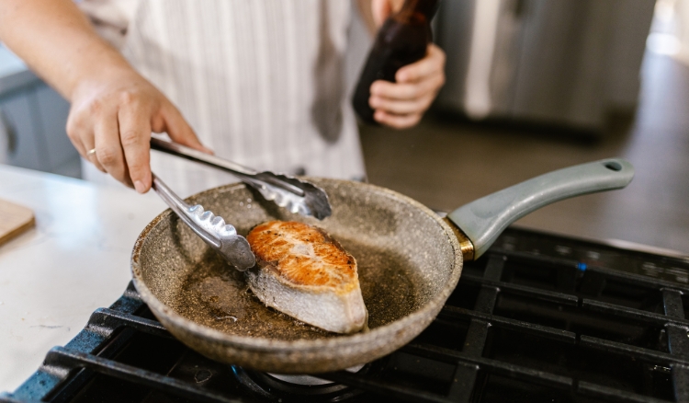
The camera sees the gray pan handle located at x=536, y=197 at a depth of 61.4 centimeters.
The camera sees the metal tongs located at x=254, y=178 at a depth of 66.4 centimeters.
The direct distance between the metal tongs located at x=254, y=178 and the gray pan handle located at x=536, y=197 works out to 24.3 centimeters.
